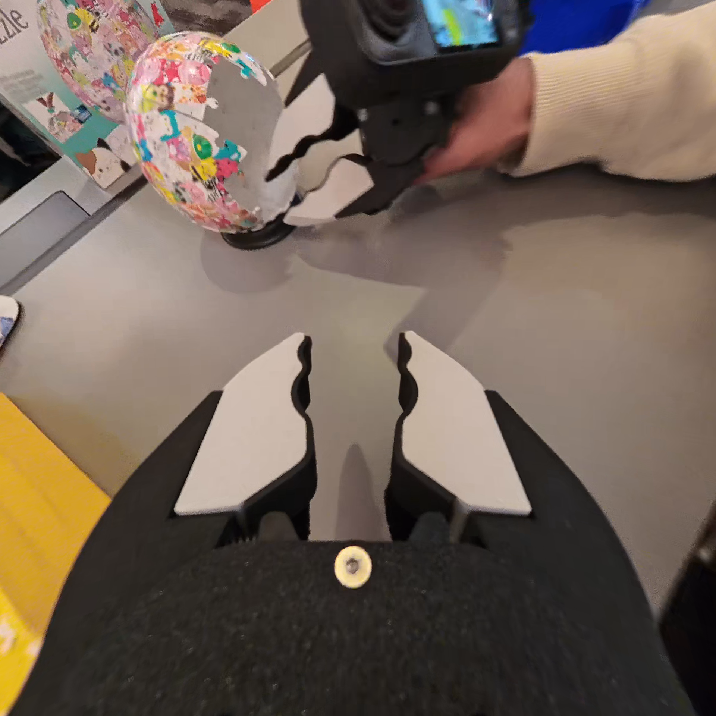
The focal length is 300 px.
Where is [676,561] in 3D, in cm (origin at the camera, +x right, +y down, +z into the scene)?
(16.8, 10.7, 15.8)

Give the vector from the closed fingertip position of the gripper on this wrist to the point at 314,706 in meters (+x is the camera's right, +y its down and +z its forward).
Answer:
(-0.004, 0.052, -0.107)

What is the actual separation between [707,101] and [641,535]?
26.8 centimetres

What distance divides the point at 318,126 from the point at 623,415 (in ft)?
0.898

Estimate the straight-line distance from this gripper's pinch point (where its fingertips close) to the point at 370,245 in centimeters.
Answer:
16.1

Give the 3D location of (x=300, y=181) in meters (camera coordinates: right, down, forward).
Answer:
(-0.062, -0.189, 0.323)

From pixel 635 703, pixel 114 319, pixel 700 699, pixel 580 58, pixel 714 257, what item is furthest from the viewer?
pixel 114 319

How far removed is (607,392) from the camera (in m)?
0.195

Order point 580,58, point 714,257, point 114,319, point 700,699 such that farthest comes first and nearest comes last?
point 114,319
point 714,257
point 580,58
point 700,699

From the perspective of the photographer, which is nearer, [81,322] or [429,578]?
[429,578]

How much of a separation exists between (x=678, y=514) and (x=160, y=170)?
0.384 meters

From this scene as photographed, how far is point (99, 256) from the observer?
331mm

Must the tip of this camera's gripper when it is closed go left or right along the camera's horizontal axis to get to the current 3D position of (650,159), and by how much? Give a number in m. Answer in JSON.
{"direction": "right", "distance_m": 0.217}

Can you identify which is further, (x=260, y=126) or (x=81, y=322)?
(x=81, y=322)

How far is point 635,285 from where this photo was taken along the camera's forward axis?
8.58 inches

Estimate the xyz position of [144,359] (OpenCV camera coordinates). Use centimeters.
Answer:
(-19.0, 0.1, 26.7)

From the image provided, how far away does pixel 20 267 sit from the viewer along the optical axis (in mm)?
346

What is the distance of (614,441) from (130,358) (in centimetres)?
37.5

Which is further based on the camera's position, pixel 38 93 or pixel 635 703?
pixel 38 93

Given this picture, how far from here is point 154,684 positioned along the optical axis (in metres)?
0.038

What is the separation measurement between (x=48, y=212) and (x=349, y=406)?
46.8 cm

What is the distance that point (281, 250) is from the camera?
0.289 meters

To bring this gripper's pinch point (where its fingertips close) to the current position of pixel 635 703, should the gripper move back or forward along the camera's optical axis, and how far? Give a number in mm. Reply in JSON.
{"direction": "back", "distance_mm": 106}

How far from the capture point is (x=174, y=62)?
18.3 centimetres

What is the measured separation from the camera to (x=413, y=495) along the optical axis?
0.071m

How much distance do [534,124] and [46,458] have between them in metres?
0.420

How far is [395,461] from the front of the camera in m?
0.074
